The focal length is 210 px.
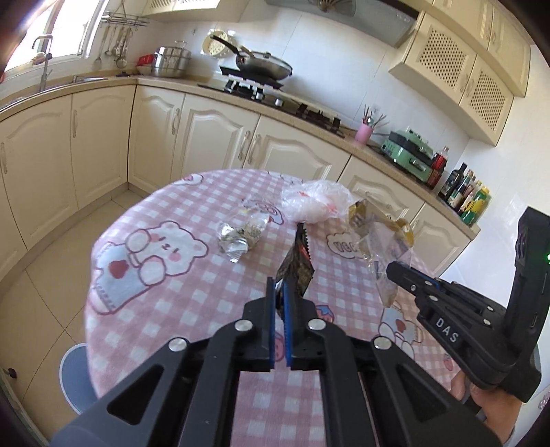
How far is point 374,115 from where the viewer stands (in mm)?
1121

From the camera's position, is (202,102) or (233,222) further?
(202,102)

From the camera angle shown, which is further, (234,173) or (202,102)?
(202,102)

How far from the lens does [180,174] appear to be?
41.52 inches

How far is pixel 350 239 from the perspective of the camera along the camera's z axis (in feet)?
1.14

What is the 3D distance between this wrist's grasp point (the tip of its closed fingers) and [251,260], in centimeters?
10.6

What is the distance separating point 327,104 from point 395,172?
717mm

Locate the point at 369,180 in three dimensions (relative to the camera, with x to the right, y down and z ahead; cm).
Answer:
(39.1, -21.0, 82.1)

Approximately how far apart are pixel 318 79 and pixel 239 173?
1163 millimetres

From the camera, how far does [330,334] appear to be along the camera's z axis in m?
0.07

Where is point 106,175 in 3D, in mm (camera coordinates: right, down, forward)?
(-1055, -338, 961)

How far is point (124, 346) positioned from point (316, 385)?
15.8 cm

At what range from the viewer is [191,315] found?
0.16m

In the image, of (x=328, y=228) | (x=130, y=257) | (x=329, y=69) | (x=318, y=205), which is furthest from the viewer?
(x=329, y=69)

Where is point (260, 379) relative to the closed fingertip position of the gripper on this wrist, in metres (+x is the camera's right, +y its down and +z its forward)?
(-0.013, 0.082, 0.005)

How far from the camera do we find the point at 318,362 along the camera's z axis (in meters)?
0.07

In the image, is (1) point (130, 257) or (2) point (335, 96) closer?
(1) point (130, 257)

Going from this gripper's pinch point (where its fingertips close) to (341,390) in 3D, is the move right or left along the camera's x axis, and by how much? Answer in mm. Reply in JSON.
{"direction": "right", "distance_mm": 19}

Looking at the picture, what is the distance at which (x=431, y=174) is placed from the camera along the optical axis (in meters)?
1.00

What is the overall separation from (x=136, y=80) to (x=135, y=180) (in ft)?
2.18

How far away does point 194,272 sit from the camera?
19.2 cm

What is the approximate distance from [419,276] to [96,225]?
1423mm

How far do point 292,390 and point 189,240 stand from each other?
0.596 ft

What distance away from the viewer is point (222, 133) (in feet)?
2.88

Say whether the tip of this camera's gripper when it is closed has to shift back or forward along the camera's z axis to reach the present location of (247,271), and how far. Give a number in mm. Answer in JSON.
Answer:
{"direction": "forward", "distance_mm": 88}

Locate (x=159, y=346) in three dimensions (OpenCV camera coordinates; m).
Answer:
(-0.089, 0.089, 0.125)

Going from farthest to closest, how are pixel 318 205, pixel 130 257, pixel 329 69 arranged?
pixel 329 69 > pixel 318 205 > pixel 130 257
